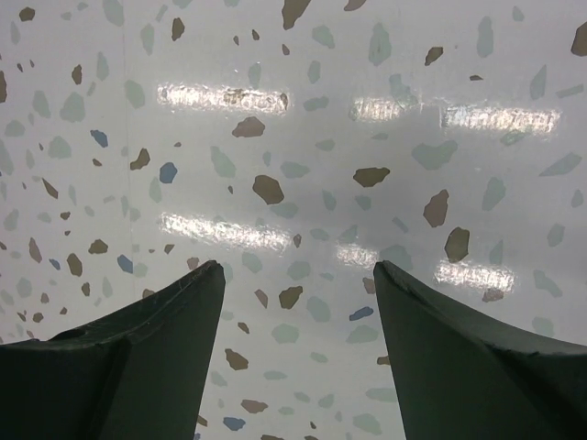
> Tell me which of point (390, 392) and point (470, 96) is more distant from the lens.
point (390, 392)
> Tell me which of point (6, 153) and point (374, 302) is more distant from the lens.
point (6, 153)
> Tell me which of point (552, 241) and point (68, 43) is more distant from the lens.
point (68, 43)
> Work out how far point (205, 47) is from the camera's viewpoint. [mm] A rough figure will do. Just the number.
210
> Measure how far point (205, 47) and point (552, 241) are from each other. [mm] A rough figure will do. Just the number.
218
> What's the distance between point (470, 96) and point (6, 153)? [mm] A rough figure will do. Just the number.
323
